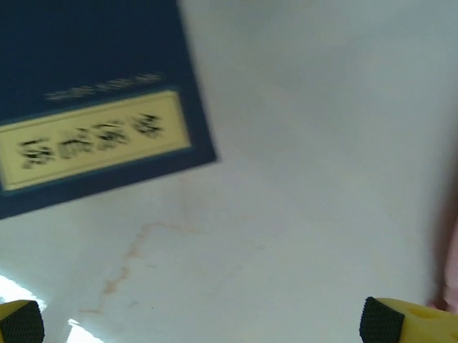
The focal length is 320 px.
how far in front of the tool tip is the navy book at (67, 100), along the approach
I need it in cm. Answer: 9.8 cm in the pointing direction.
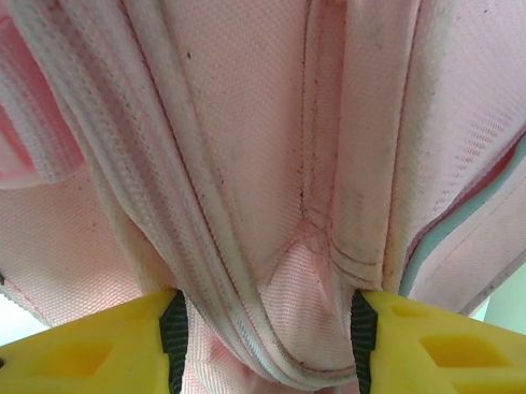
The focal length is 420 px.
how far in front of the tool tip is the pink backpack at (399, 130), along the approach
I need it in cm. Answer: 0.7 cm in the pointing direction.
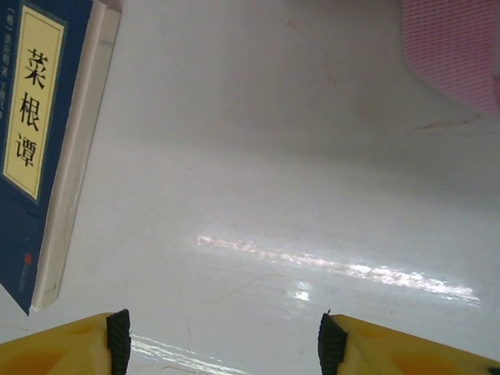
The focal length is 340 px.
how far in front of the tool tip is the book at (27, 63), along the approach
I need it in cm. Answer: 11.1 cm in the pointing direction.
